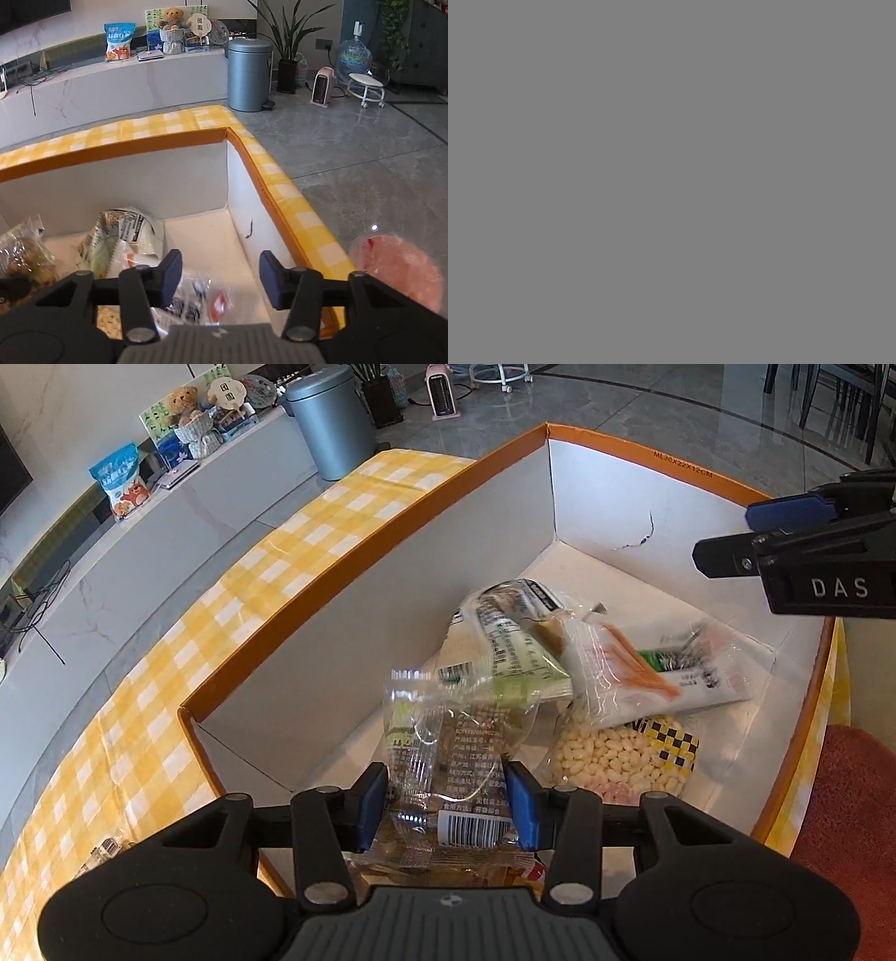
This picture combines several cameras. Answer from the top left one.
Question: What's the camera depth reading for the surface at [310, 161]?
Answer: 113.1 cm

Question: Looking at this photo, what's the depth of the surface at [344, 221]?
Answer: 87.0 cm

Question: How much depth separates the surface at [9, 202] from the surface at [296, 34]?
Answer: 135.9 cm

